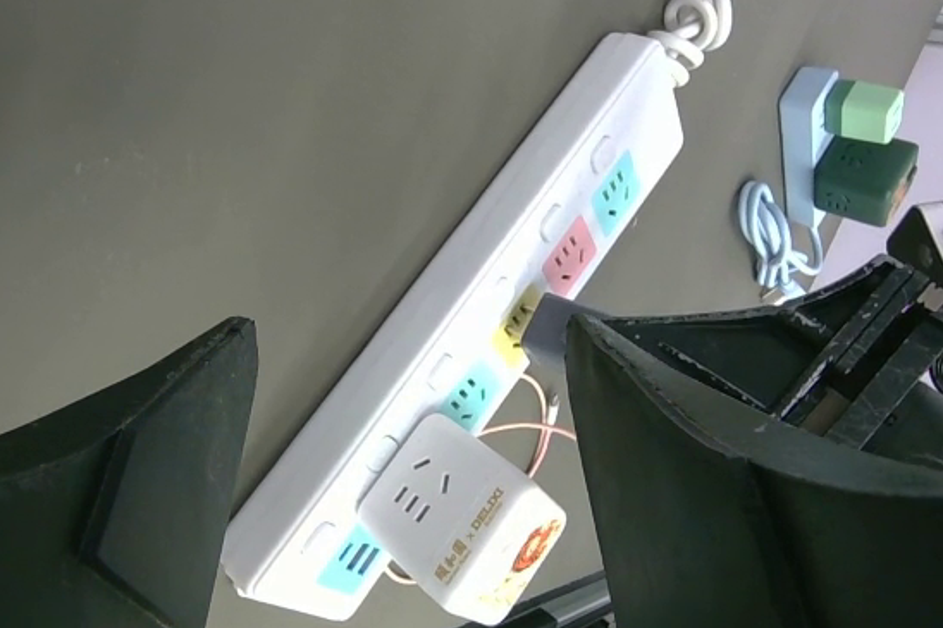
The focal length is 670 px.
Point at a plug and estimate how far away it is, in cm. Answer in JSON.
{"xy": [467, 523], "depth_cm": 24.2}
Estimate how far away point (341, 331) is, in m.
0.276
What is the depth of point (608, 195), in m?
0.327
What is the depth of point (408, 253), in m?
0.287
